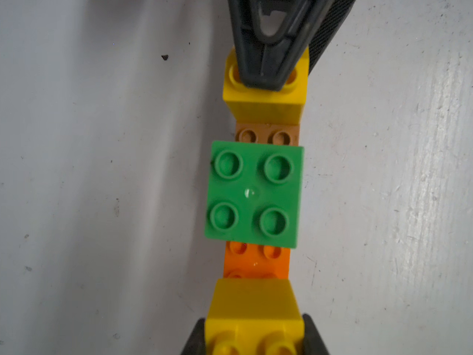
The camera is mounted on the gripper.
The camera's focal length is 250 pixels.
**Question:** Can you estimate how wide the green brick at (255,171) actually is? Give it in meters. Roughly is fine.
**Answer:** Around 0.03 m across.

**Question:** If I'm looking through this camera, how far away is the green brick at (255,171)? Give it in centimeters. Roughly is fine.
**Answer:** Somewhere near 9 cm.

